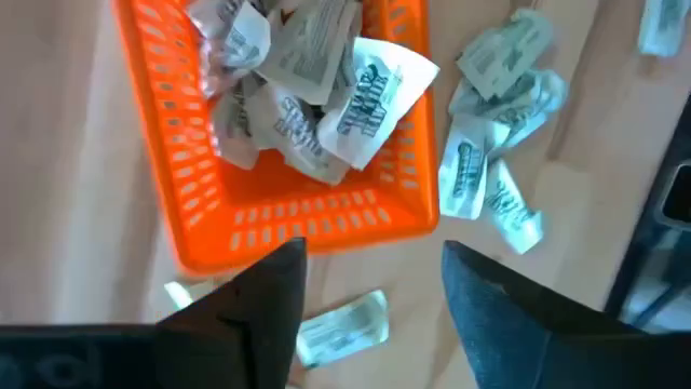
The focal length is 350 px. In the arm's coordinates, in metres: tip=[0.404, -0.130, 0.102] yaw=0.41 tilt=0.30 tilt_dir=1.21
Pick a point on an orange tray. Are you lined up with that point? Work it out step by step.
Orange tray: pixel (235, 211)
Going straight down, the gripper lands at: (345, 223)
Error right in the image: about -0.053 m
Error up in the image: about 0.002 m
Image right, in the arm's axes = (cos(yaw), sin(yaw)) = (cos(0.41), sin(0.41)) = (0.917, 0.399)
Image up, in the arm's axes = (-sin(yaw), cos(yaw)) = (-0.399, 0.917)
Move = error right * image right + error up * image up = -0.053 * (0.917, 0.399) + 0.002 * (-0.399, 0.917) = (-0.049, -0.019) m
Goal = tip + move = (0.404, -0.130) + (-0.049, -0.019) = (0.355, -0.149) m
Length of the move = sqrt((-0.049)^2 + (-0.019)^2) = 0.053 m
Lined up (within 0.02 m)? 0.053 >= 0.02, so no
